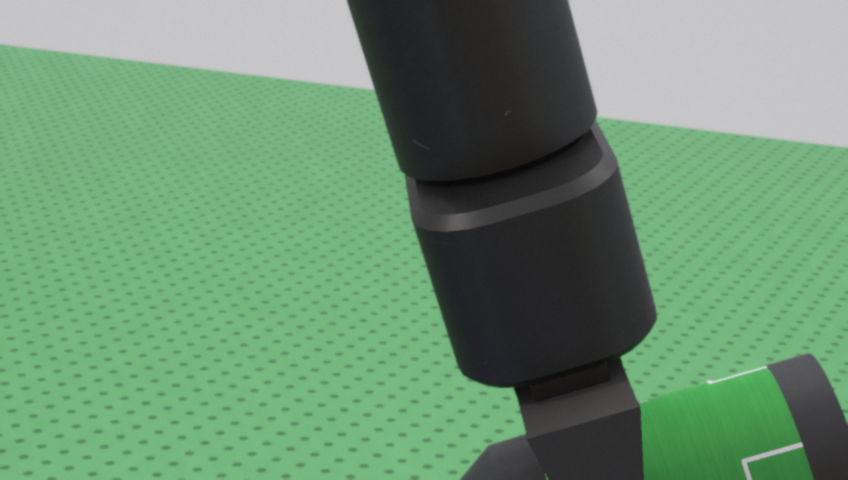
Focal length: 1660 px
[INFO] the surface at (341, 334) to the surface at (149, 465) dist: 2.1 feet
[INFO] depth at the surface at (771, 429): 1.7 feet
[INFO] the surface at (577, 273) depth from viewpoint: 1.5 feet
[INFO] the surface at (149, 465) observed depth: 8.6 feet
